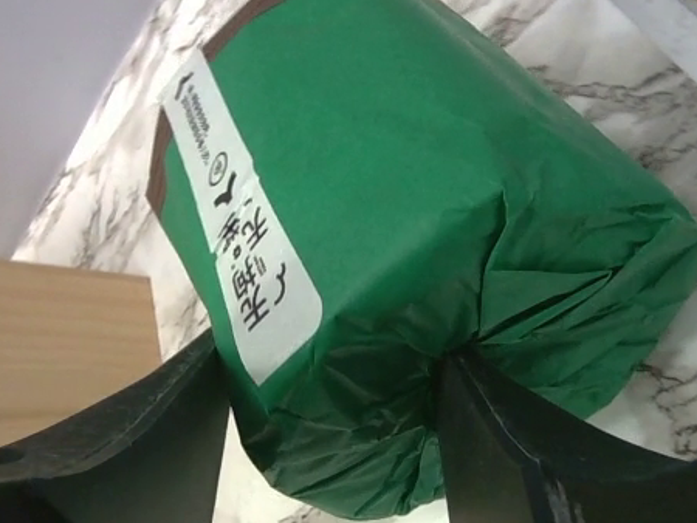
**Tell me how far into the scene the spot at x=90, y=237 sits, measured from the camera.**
44.5cm

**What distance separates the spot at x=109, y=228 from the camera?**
42.5cm

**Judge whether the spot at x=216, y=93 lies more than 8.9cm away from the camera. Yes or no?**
Yes

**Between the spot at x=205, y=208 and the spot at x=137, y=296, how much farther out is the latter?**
22.3cm

